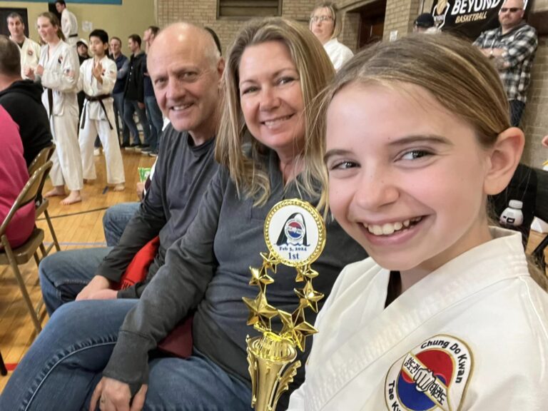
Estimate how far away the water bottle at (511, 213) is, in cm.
159.8
